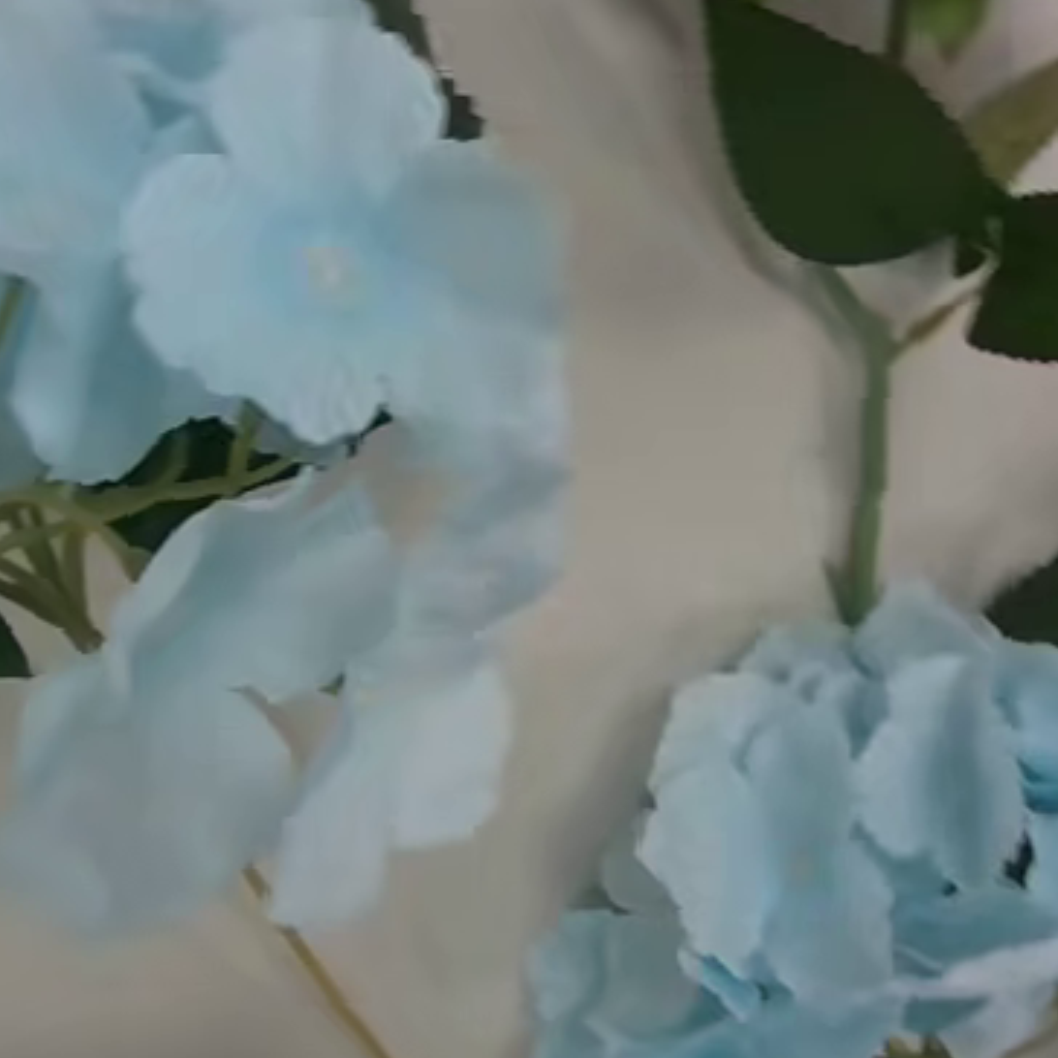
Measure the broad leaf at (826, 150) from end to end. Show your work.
Actual size ~ 5.8 cm
Opposite edges: (718, 103), (987, 222)
Size in pixels = sqrt((987 - 718)**2 + (222 - 103)**2) = 294 px
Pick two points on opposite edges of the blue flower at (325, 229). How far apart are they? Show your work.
Actual size ~ 4.1 cm
Opposite edges: (206, 155), (534, 360)
Size in pixels = sqrt((534 - 206)**2 + (360 - 155)**2) = 387 px
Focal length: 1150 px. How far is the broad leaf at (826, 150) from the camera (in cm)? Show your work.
Depth = focal length * actual size / size in pixels = 1150 * 5.8 / 294 = 22.7 cm
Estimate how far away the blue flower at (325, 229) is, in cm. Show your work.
Depth = focal length * actual size / size in pixels = 1150 * 4.1 / 387 = 12.2 cm
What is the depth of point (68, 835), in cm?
12.8
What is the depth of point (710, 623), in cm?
26.8
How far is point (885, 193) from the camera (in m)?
0.21
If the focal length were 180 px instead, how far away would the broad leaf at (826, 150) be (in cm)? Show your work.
Depth = focal length * actual size / size in pixels = 180 * 5.8 / 294 = 3.6 cm
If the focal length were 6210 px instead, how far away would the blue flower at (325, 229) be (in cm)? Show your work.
Depth = focal length * actual size / size in pixels = 6210 * 4.1 / 387 = 65.8 cm
